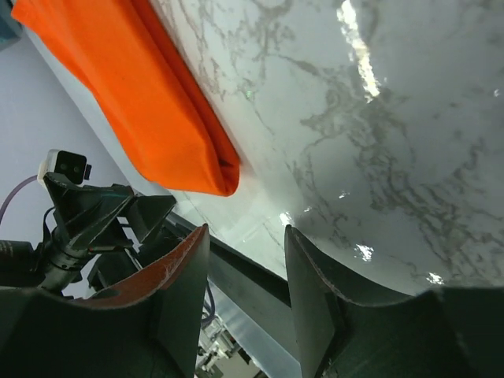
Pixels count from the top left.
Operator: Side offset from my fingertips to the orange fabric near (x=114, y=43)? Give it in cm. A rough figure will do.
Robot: 7 centimetres to the left or so.
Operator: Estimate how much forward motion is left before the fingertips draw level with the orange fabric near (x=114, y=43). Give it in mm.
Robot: Roughly 80 millimetres ahead of the tips.
